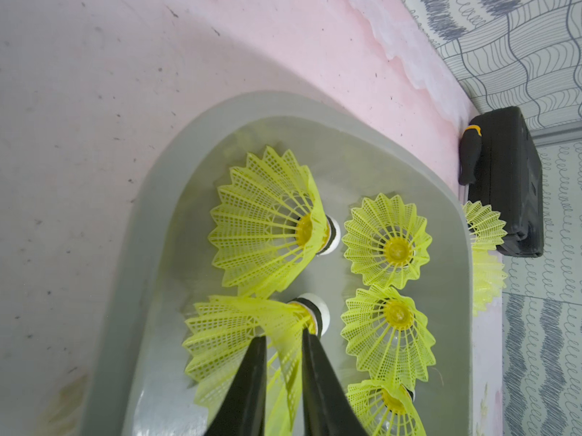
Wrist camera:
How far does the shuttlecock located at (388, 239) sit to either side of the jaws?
8.0 cm right
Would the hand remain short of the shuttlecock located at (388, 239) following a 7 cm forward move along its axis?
yes
